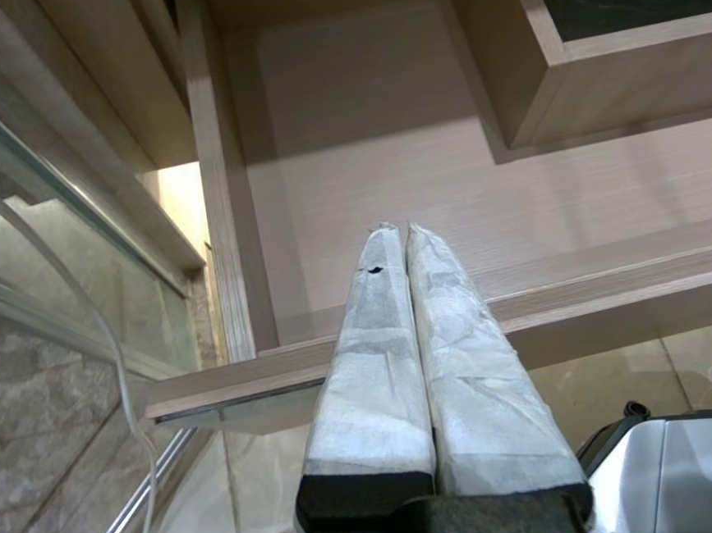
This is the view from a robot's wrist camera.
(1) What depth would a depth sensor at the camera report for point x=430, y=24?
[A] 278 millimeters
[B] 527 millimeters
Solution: B
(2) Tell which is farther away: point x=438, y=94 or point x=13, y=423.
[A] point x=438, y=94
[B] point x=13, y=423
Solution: B
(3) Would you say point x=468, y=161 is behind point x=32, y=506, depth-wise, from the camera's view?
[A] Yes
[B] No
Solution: B
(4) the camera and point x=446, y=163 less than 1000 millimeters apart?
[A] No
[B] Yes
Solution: B
